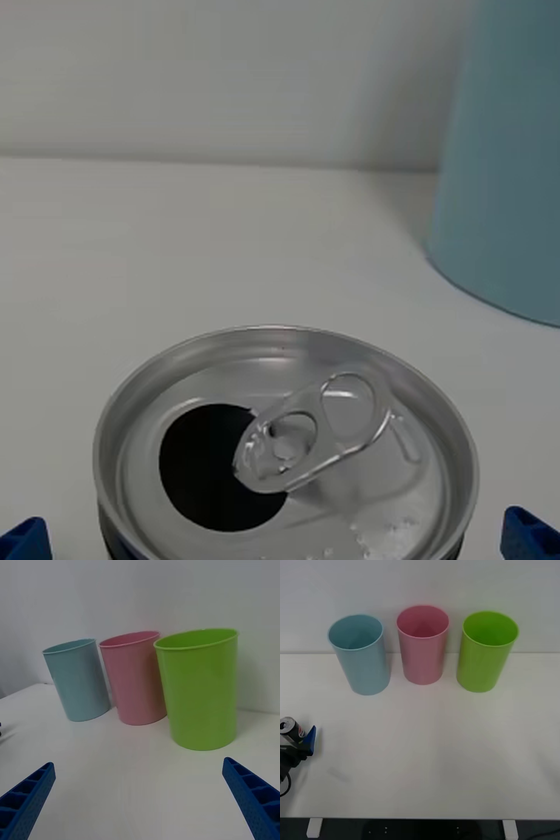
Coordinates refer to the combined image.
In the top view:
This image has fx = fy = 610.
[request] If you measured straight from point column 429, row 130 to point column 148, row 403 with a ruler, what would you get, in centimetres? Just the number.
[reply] 41.0
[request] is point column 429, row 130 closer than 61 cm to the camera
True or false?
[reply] true
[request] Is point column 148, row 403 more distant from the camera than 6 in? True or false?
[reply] false
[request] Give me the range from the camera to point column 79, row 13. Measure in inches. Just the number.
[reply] 16.3
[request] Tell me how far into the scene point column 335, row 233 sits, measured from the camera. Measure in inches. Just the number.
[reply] 14.8
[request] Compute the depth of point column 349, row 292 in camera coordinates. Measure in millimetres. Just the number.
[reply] 318
